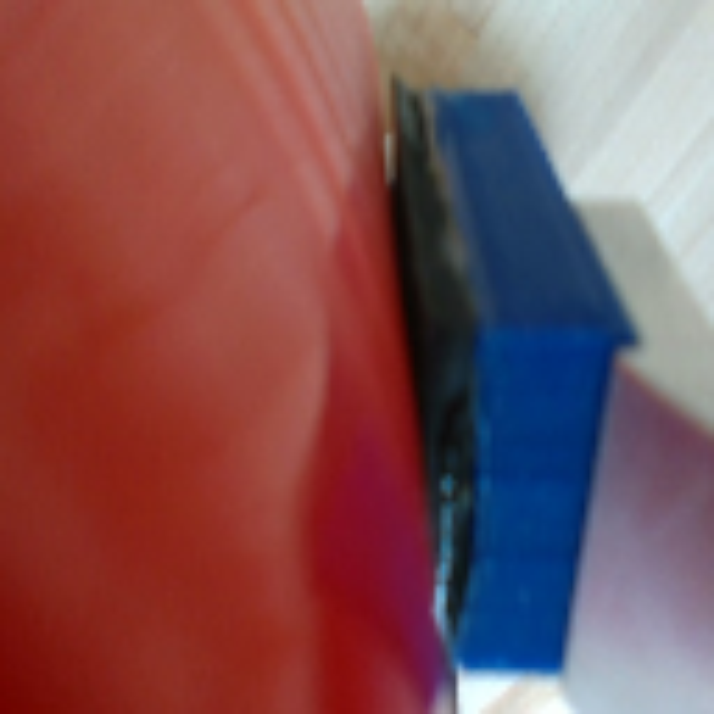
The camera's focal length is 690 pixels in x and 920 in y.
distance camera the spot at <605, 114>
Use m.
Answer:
About 0.299 metres.
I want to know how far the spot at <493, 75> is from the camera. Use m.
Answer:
The spot at <493, 75> sits about 0.292 metres away.
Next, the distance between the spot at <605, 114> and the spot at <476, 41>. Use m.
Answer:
The distance is about 0.062 metres.
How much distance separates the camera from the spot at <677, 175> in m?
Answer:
Close to 0.313 metres.
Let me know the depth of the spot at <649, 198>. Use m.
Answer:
It's roughly 0.320 metres from the lens.
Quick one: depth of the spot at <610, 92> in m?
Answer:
It's 0.293 metres away.
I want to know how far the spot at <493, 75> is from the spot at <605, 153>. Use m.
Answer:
Straight line: 0.059 metres.
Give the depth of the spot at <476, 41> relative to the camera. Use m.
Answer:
The spot at <476, 41> sits about 0.285 metres away.
